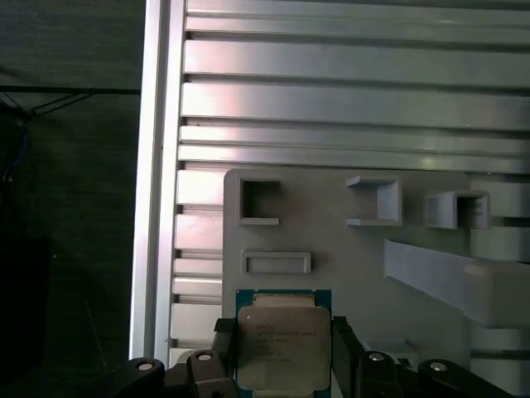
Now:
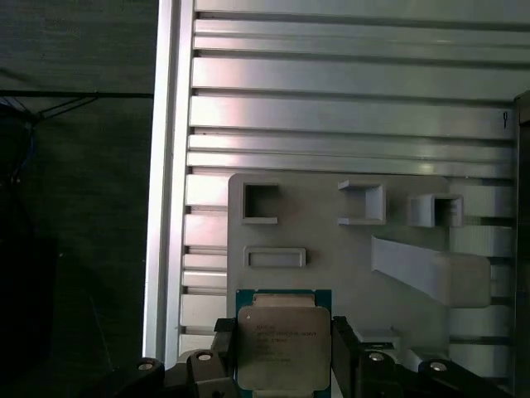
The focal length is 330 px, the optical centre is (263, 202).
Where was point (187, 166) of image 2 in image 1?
[178, 160]
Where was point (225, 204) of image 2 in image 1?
[220, 203]
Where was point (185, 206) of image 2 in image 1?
[177, 205]
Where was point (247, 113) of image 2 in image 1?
[244, 101]
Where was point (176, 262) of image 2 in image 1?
[166, 267]
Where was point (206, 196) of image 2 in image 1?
[199, 193]
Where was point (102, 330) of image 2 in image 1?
[97, 333]
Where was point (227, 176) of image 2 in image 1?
[222, 171]
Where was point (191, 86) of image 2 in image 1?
[183, 72]
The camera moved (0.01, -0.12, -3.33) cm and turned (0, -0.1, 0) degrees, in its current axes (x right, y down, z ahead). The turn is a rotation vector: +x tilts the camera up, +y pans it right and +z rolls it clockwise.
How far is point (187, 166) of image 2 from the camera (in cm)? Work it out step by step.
Same point in image 1: (178, 160)
Lens distortion: small
Without the rotation = (178, 160) rotated by (0, 0.1, 0) degrees = (179, 160)
Shift in x = 179 - 187 = -8 px, too small to triangulate
Depth by eye ≈ 33.3 cm
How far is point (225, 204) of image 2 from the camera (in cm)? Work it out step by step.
Same point in image 1: (220, 203)
Lens distortion: small
Without the rotation = (220, 203) rotated by (0, 0.1, 0) degrees = (221, 203)
Shift in x = 221 - 225 = -4 px, too small to triangulate
Depth by eye ≈ 33.0 cm
